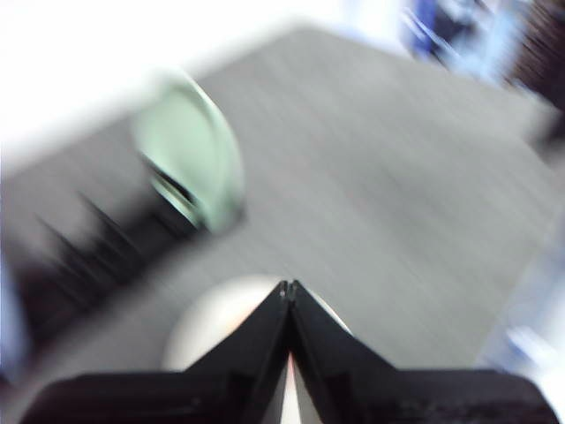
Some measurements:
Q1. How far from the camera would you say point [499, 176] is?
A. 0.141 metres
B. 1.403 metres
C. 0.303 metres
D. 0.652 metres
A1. D. 0.652 metres

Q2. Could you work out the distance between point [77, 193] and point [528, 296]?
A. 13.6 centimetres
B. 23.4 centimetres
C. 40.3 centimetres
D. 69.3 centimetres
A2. D. 69.3 centimetres

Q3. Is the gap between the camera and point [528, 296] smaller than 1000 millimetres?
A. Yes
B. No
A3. A. Yes

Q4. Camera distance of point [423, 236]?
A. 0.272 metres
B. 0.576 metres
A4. B. 0.576 metres

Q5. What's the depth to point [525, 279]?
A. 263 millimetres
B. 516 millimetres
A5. B. 516 millimetres

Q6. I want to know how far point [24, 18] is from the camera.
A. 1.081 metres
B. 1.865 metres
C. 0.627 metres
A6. C. 0.627 metres

